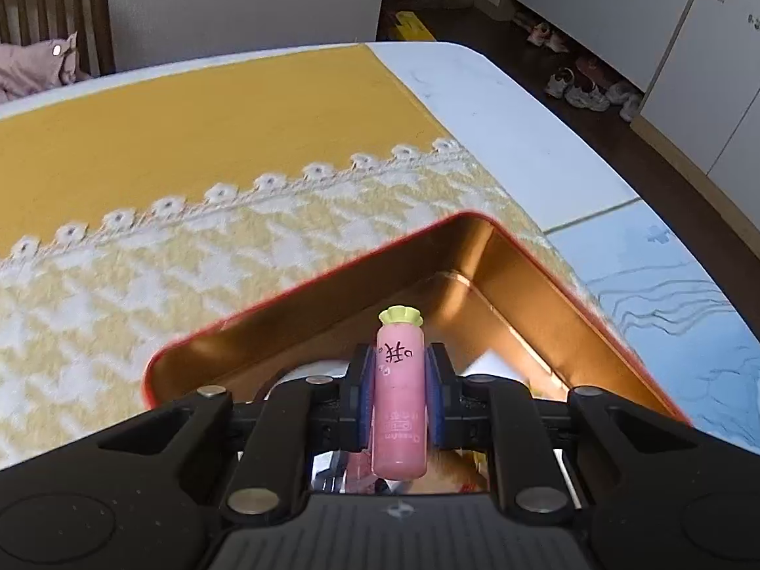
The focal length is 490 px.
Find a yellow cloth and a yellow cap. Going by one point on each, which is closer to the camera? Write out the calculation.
Yellow cloth: pixel (3, 182), depth ≈ 28.2 cm
Yellow cap: pixel (394, 315), depth ≈ 14.8 cm
Comparison: 14.8 < 28.2
Answer: yellow cap
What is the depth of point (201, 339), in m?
0.180
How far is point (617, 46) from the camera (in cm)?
187.8
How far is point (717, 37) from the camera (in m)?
1.449
